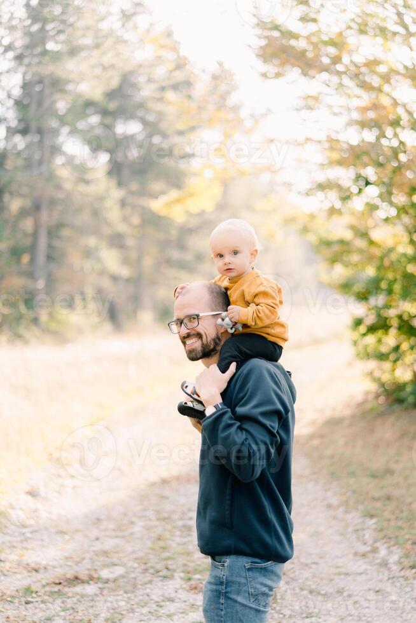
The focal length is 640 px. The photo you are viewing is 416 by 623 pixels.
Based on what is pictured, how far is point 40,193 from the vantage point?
67.8 ft

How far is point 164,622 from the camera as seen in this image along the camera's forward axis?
12.5ft

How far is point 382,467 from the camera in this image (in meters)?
6.75

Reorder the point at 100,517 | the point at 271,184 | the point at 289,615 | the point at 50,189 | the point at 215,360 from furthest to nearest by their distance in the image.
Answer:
the point at 50,189 > the point at 271,184 > the point at 100,517 > the point at 289,615 > the point at 215,360

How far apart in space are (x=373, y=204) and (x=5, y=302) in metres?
14.5

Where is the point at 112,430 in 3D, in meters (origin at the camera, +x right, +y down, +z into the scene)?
(-1.31, 1.63, 8.76)

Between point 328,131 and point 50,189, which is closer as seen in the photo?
point 328,131

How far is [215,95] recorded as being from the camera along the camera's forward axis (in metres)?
7.63

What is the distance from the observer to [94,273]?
24359 mm

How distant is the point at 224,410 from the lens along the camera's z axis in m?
2.23

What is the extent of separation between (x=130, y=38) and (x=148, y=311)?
14.7 m

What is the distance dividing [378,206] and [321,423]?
139 inches

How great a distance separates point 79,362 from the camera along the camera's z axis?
39.9ft

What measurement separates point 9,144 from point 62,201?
2448 millimetres

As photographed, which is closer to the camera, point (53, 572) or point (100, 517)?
point (53, 572)

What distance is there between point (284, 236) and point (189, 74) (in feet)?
11.1

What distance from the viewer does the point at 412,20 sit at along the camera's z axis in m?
5.63

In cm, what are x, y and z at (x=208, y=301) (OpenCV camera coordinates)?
(0, -4, 250)

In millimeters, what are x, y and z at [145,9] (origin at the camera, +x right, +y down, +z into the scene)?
(-1406, -6771, 14258)

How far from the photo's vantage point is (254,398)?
2.23 meters

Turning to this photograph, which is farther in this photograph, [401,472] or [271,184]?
[271,184]

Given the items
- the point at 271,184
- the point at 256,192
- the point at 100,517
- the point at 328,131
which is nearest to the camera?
the point at 100,517

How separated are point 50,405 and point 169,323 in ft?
22.6
